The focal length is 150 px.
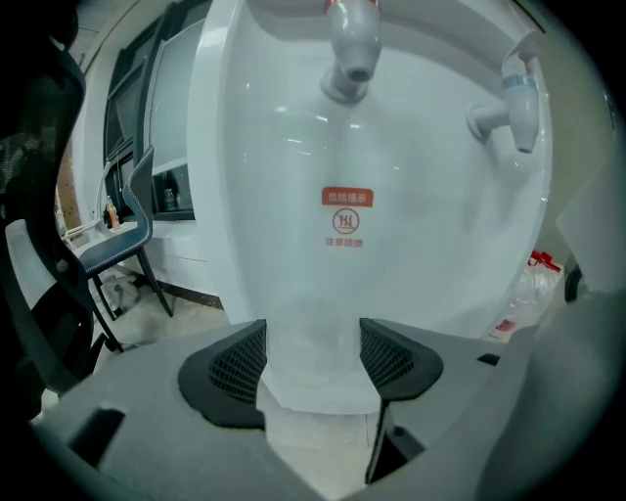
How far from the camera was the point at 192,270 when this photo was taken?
600 mm

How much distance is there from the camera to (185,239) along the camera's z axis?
54.5cm

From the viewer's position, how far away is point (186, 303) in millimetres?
712

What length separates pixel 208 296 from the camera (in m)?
0.66

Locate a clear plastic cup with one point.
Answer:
(313, 295)

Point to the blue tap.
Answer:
[514,99]

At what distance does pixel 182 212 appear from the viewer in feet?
2.79

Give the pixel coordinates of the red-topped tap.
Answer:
(352, 40)

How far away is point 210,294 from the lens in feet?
2.11
